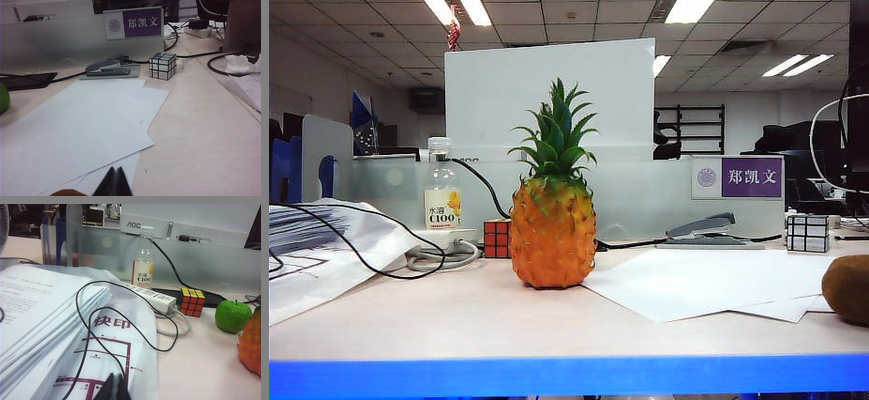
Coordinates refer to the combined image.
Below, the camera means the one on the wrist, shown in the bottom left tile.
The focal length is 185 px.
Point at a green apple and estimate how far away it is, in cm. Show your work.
Location: (232, 316)
Opposite edges: (222, 330), (240, 302)
Apparent size = √((240 - 222)² + (330 - 302)²) = 33 px
Real size ≈ 8.0 cm
Distance = focal length × real size / apparent size = 185 × 8.0 / 33 = 44.8 cm
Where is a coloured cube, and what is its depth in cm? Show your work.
Location: (191, 302)
Opposite edges: (189, 315), (193, 289)
Apparent size = √((193 - 189)² + (315 - 289)²) = 26 px
Real size ≈ 7.5 cm
Distance = focal length × real size / apparent size = 185 × 7.5 / 26 = 53.4 cm
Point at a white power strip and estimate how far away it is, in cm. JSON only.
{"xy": [153, 296], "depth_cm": 48.7}
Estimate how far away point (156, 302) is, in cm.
47.3
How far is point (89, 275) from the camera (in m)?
0.478
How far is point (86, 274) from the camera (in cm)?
47.5
